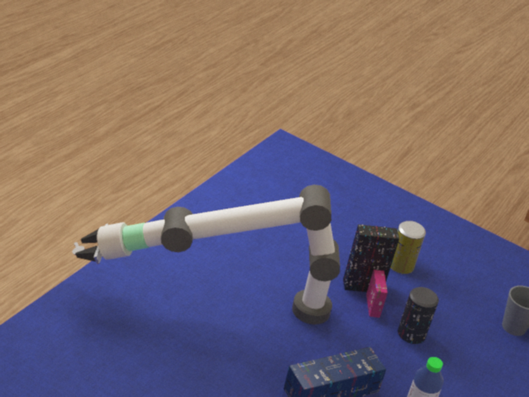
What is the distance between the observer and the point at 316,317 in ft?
7.368

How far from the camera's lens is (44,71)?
4635 millimetres

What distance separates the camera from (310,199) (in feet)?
6.853

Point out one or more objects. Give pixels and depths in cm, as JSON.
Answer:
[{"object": "box", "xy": [376, 294], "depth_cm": 227.5}]

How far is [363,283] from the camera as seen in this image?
236.7cm

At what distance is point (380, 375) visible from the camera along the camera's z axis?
82.28 inches

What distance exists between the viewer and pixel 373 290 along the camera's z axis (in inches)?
90.94

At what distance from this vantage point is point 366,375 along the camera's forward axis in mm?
2067

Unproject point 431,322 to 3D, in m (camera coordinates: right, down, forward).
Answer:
(0.376, 0.280, 2.246)

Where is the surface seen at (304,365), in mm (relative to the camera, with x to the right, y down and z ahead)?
(83, 344, 2057)

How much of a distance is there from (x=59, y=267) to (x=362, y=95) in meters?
1.982

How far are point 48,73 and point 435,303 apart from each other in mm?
2909

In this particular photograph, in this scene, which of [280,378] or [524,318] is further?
[524,318]

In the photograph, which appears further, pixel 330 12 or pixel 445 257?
pixel 330 12

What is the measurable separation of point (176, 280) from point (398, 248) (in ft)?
1.796

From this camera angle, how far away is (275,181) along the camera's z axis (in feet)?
8.840

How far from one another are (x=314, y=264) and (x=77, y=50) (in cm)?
298.9

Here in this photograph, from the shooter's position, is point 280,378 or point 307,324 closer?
point 280,378
